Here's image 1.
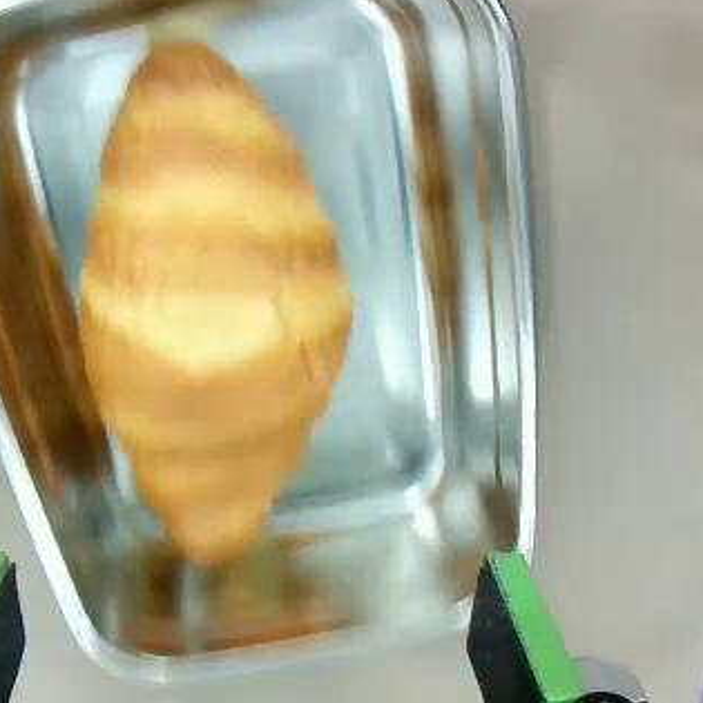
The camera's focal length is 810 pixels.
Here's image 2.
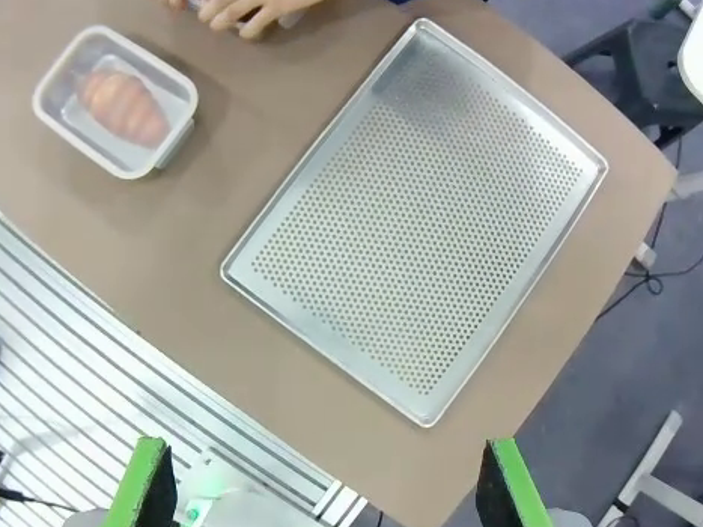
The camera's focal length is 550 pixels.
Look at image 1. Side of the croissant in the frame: left.
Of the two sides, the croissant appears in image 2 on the left.
